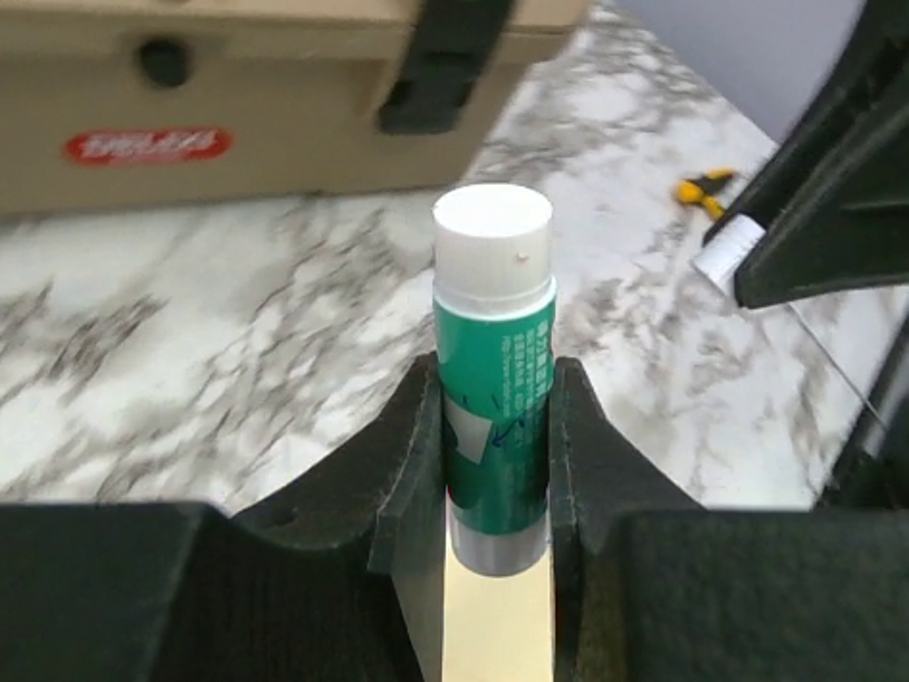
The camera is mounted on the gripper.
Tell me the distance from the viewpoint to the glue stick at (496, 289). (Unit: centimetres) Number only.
10.7
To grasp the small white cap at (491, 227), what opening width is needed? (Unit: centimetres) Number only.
1.6
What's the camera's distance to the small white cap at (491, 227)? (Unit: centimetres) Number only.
10.5
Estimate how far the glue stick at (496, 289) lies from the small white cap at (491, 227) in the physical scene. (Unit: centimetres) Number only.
0.9
